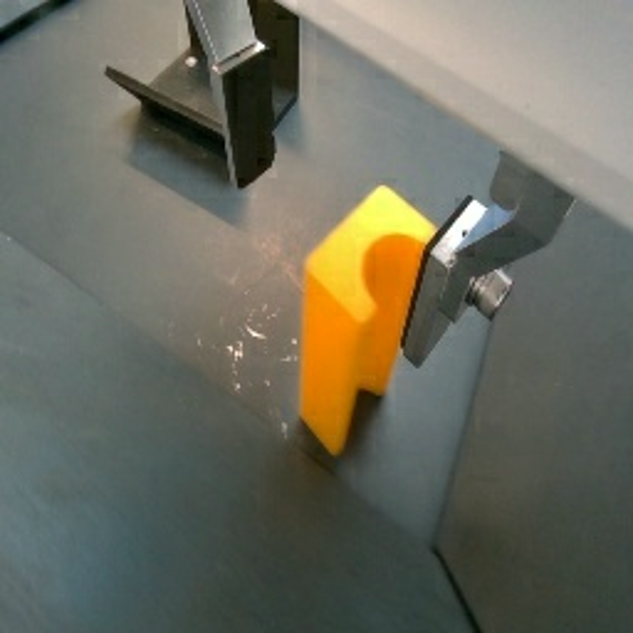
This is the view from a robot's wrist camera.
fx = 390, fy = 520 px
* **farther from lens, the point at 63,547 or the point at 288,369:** The point at 288,369.
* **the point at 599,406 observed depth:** 6.6 inches.
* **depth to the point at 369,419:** 8.8 inches.
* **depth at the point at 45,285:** 8.9 inches.
